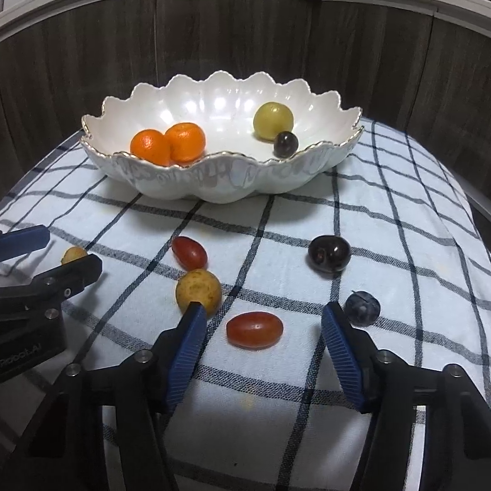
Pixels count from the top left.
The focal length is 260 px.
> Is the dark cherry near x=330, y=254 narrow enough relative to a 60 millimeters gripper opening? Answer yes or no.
Yes.
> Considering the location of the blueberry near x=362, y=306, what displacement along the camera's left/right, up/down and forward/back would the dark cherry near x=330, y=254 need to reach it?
Right 16 millimeters, down 29 millimeters, back 18 millimeters.
